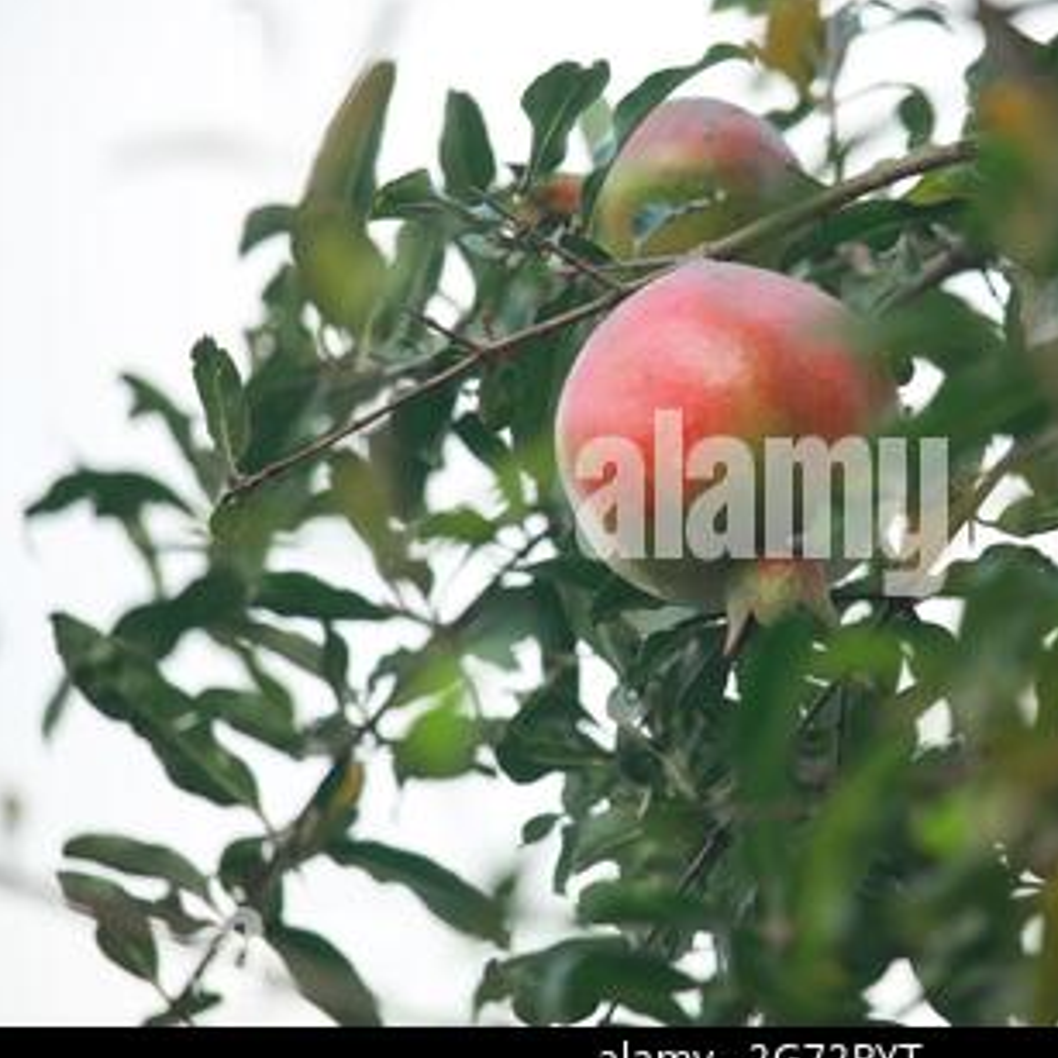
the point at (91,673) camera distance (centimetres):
94.2
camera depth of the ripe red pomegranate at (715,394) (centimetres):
83.0
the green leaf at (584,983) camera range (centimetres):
70.2
